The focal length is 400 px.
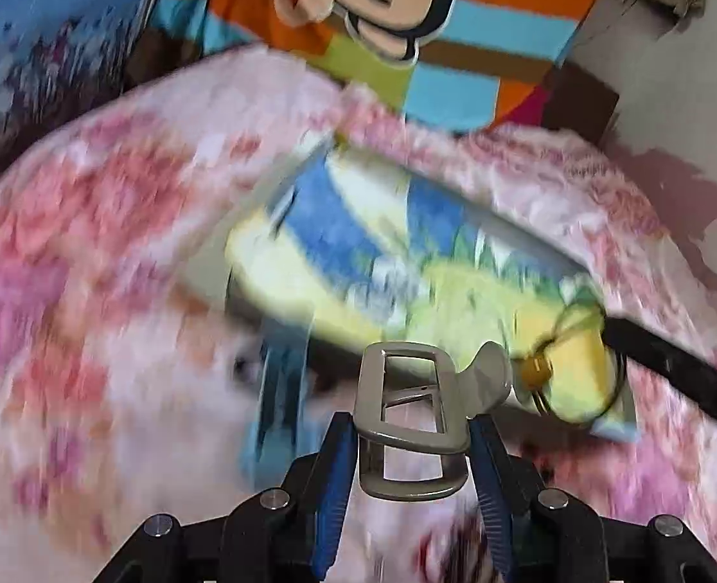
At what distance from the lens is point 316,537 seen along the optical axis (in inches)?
2.69

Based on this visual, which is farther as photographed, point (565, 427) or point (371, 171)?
point (371, 171)

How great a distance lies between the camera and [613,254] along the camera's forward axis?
28.41 inches

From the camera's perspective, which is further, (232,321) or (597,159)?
(597,159)

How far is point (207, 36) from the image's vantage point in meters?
0.963

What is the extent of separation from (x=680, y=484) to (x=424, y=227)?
0.375 m

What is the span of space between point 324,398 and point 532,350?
204 millimetres

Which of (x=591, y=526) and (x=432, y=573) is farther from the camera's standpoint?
(x=432, y=573)

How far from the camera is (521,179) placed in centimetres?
93.6

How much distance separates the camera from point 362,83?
1.064 metres

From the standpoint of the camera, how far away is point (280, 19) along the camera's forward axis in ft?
3.274

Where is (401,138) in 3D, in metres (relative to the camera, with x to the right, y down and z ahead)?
(0.065, -0.257, 0.625)

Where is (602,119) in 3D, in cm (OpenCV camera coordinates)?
(115.6, -88.1, 154.0)

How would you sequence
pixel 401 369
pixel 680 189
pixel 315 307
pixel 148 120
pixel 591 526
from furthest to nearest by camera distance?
pixel 680 189
pixel 148 120
pixel 315 307
pixel 401 369
pixel 591 526

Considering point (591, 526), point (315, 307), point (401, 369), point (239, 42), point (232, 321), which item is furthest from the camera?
point (239, 42)

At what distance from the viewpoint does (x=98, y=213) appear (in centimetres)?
28.2

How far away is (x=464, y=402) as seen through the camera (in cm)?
13.4

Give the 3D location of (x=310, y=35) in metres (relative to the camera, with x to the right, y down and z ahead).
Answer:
(-0.171, -0.780, 1.018)

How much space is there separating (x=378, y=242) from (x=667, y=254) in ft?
3.247

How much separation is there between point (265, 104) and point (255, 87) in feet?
0.229

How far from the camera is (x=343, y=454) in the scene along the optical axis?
0.334 feet

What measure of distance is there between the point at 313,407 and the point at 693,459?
0.388 meters

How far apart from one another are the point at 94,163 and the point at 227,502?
13.54 inches
